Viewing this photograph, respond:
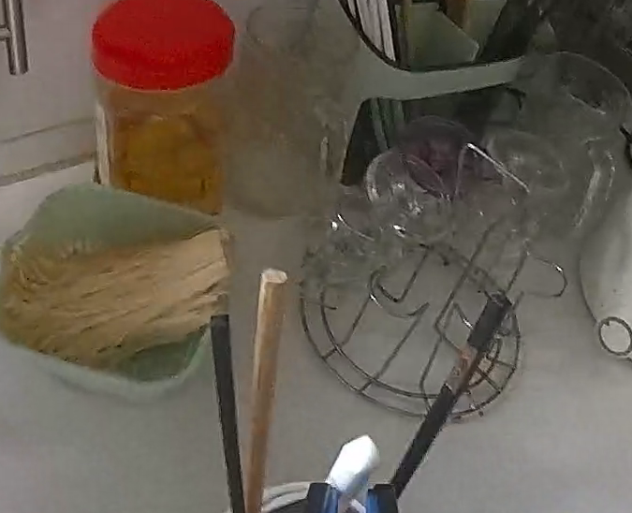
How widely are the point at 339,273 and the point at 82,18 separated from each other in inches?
10.71

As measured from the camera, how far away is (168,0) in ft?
1.478

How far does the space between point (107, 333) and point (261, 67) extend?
22.2 centimetres

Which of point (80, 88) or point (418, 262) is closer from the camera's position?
point (80, 88)

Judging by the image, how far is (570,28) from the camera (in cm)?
58.9

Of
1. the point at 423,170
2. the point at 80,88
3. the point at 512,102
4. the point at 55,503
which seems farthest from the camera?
the point at 512,102

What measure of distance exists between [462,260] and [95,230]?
29.1 cm

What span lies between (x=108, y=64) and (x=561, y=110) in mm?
335

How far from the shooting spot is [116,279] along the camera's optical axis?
0.417 meters

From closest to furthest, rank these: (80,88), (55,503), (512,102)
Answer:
1. (55,503)
2. (80,88)
3. (512,102)

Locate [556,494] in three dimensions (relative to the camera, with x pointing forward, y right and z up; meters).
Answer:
(0.464, 0.173, -0.169)

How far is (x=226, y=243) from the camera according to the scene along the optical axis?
0.424 m

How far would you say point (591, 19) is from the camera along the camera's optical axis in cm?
61.0

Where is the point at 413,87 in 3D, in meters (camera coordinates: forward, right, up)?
(0.511, 0.071, 0.127)

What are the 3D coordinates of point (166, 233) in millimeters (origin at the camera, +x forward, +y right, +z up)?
(476, -102, 17)

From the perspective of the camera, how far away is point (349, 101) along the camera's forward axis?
0.514 metres

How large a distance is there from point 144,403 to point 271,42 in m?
0.278

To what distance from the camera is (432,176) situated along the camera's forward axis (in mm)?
444

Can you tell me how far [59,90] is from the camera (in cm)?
49.6

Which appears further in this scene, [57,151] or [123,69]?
[57,151]

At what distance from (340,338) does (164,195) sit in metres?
0.163

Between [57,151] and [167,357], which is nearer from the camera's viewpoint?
[167,357]

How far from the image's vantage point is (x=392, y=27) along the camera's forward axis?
0.473 metres
